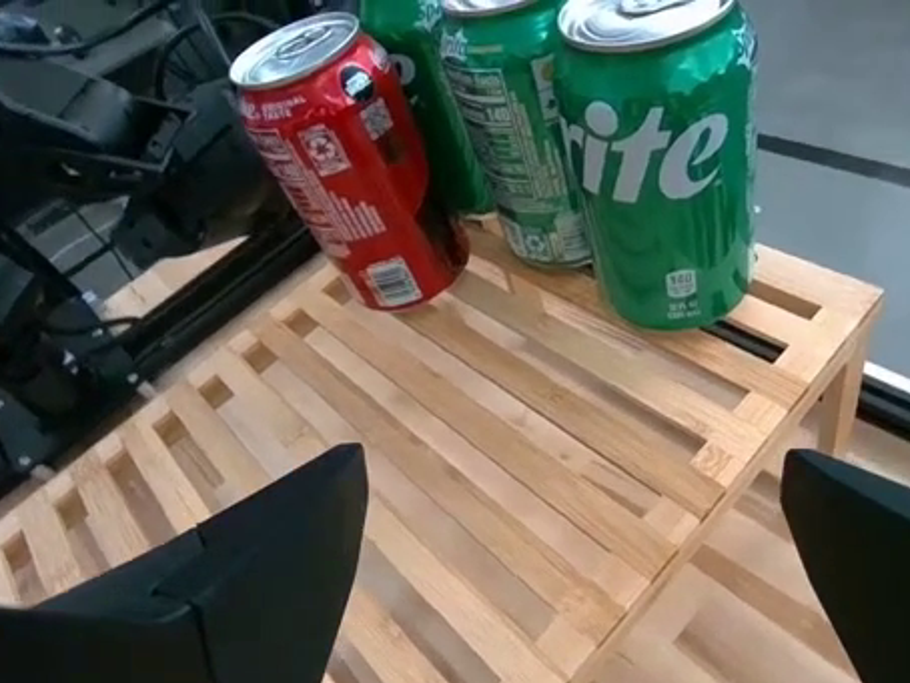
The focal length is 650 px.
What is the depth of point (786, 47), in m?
2.307
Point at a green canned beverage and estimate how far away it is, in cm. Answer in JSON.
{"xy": [447, 149], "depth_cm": 30.8}
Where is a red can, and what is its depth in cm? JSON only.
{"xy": [331, 131], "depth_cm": 24.5}
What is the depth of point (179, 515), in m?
0.279
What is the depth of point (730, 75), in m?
0.190
